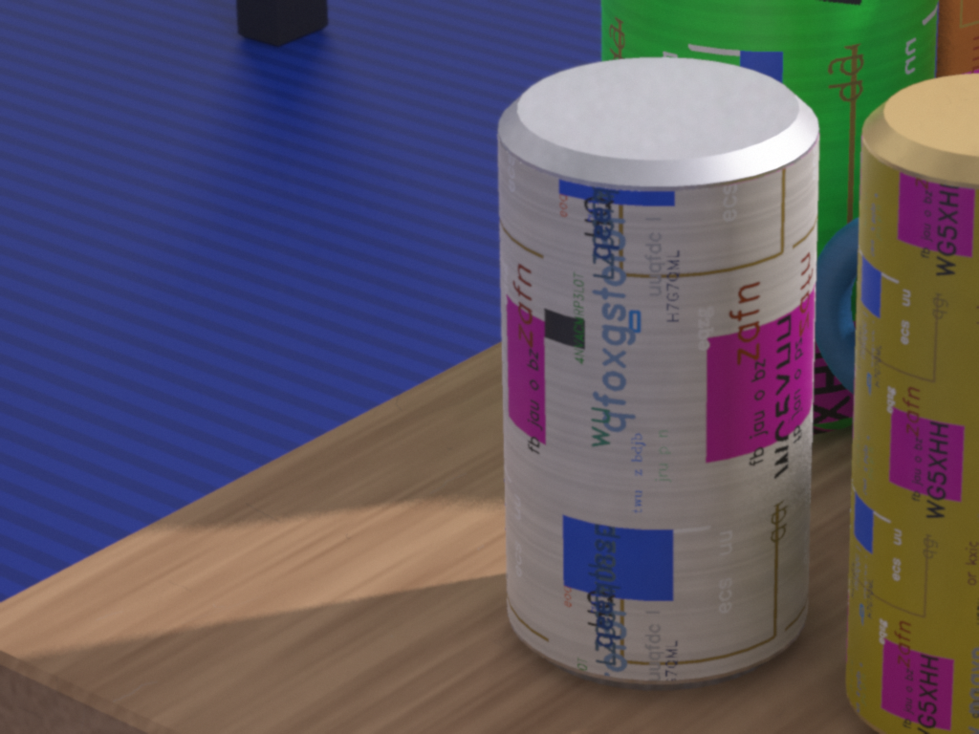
Taking the spot at pixel column 748, row 319 as the reference, the spot at pixel column 350, row 362 is farther away by 1.734m.
The can at column 658, row 368 has a depth from the camera of 0.694m.
Of the spot at pixel column 332, row 384 and the spot at pixel column 454, row 494, the shallower in depth is the spot at pixel column 454, row 494.
From the look of it, the spot at pixel column 695, row 297 is 0.688m from the camera.
The Euclidean distance from the can at column 658, row 368 to the spot at pixel column 293, row 19 measures 2.347m.
